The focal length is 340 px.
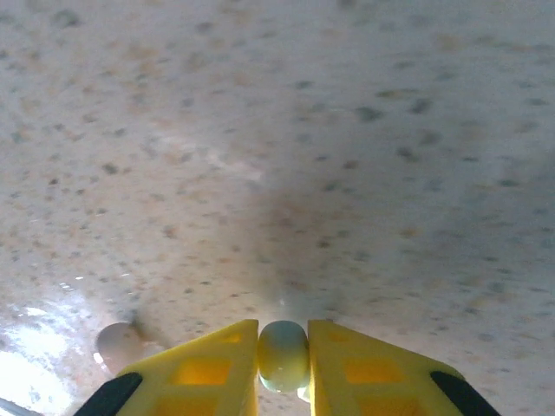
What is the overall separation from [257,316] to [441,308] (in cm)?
5.4

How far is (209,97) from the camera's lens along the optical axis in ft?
0.251

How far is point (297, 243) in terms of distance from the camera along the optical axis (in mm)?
90

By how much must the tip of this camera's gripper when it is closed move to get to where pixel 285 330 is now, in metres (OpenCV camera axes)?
(0.000, -0.003, -0.002)

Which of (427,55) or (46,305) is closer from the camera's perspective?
(427,55)

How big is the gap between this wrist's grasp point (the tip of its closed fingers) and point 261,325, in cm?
1.8

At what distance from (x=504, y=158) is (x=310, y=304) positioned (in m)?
0.061

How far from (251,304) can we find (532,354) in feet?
0.252

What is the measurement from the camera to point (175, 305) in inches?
4.55

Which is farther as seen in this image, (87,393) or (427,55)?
(87,393)

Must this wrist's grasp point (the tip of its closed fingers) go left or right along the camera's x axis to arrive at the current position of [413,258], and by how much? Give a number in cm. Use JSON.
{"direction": "right", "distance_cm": 3.2}

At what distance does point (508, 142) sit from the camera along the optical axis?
0.214 feet

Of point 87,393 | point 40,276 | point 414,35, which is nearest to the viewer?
point 414,35

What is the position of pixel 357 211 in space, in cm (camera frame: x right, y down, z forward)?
(1.9, 0.0, 8.1)

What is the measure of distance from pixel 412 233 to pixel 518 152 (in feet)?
0.088

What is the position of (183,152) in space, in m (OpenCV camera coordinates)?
(-0.024, -0.015, 0.085)

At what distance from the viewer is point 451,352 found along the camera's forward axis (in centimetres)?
9.4

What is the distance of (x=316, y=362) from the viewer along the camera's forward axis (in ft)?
0.229

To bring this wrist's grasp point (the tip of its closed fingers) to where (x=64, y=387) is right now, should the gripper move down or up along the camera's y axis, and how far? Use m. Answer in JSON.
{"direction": "down", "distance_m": 0.056}

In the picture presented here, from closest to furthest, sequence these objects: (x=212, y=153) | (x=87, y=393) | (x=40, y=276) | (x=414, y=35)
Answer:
(x=414, y=35) < (x=212, y=153) < (x=40, y=276) < (x=87, y=393)

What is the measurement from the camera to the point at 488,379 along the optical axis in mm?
95

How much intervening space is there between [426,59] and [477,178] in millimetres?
27

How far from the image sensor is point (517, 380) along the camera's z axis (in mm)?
93

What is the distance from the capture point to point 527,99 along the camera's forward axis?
0.200 ft

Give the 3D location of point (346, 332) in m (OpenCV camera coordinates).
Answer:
(0.016, 0.029, 0.081)

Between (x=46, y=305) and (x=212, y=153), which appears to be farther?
(x=46, y=305)
